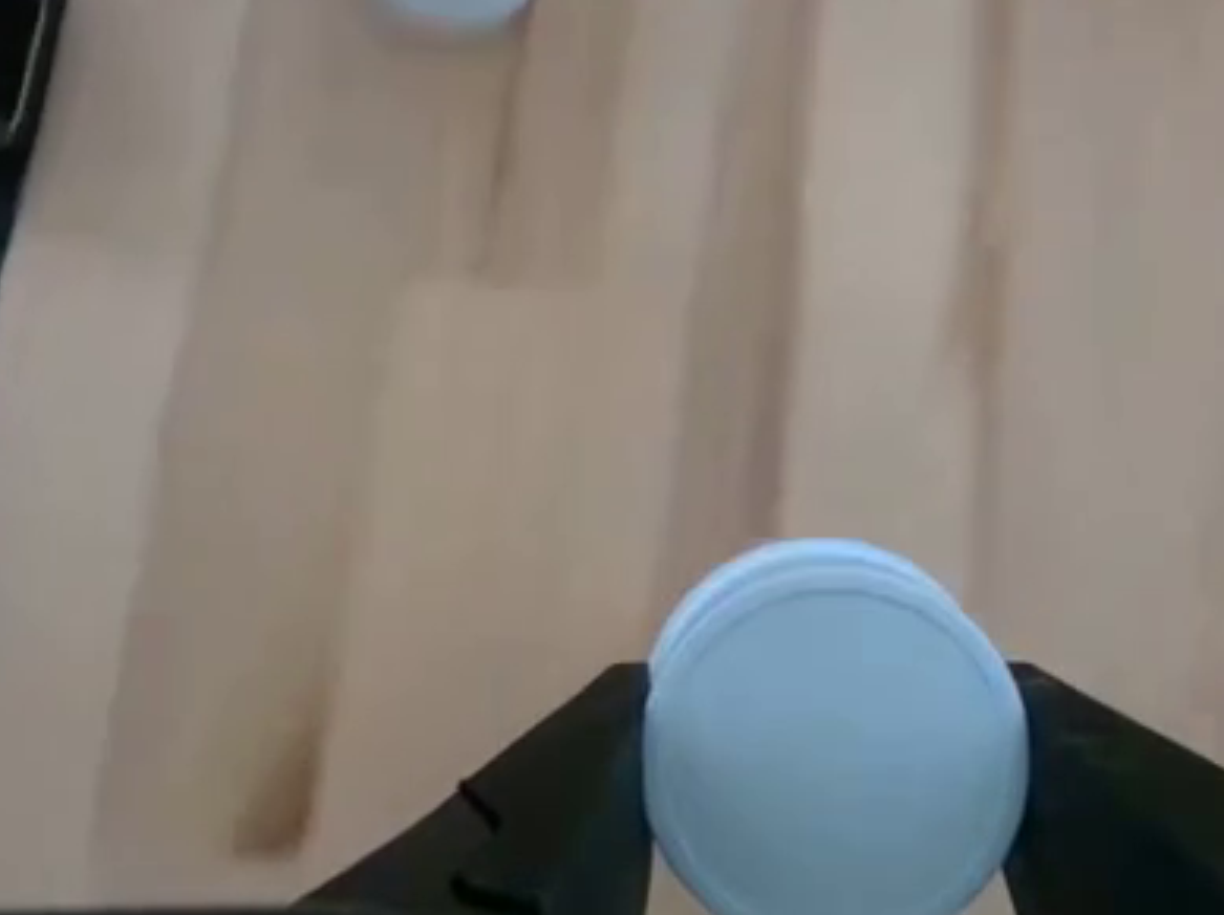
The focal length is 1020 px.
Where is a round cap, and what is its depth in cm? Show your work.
Pixel: (832, 734)
Opposite edges: (646, 746), (1024, 746)
Span in the image = 1024 - 646 = 378 px
Real span ≈ 3.4 cm
Distance = focal length × real span / span in the image = 1020 × 3.4 / 378 = 9.2 cm
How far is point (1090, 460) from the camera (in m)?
0.233
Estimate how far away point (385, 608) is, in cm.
22.9
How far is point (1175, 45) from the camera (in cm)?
24.9
